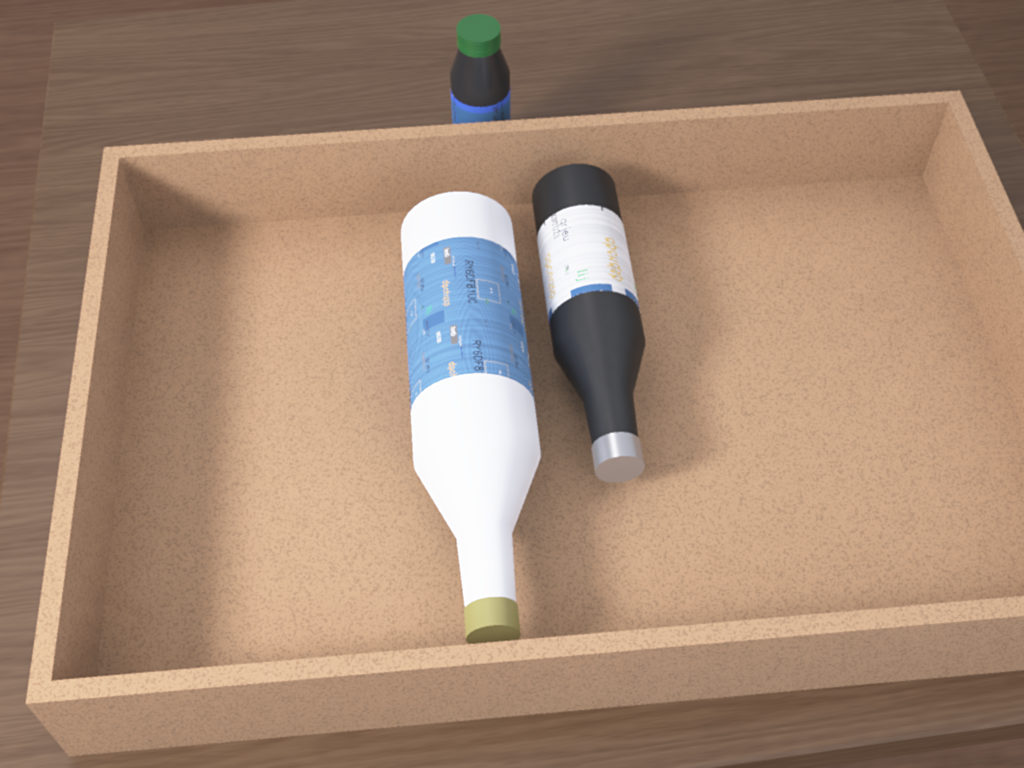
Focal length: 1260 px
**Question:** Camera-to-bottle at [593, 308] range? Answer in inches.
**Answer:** Approx. 31.3 inches.

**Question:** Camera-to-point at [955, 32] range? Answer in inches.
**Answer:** Approx. 41.3 inches.

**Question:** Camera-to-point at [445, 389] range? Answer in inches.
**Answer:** Approx. 29.2 inches.

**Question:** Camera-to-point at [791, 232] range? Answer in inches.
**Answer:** Approx. 35.9 inches.

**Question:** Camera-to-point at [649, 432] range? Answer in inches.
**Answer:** Approx. 31.9 inches.

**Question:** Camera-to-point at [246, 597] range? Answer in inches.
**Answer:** Approx. 29.3 inches.

